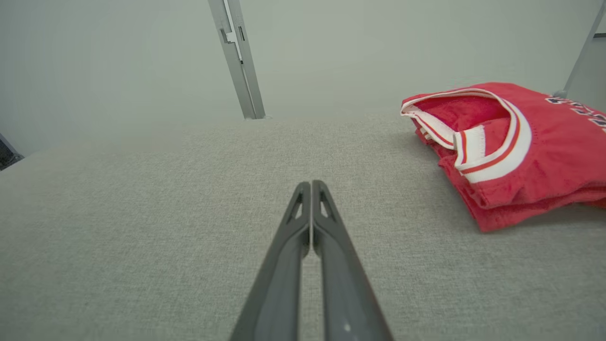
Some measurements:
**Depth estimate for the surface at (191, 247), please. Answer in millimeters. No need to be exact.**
210 millimeters.

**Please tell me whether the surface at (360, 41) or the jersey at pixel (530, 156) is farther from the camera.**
The surface at (360, 41).

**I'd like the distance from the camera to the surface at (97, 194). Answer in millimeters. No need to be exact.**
298 millimeters.

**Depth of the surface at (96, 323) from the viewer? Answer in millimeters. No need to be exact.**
171 millimeters.

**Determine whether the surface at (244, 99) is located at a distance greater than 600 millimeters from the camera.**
Yes.

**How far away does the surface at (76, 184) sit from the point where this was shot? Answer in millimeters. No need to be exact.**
326 millimeters.

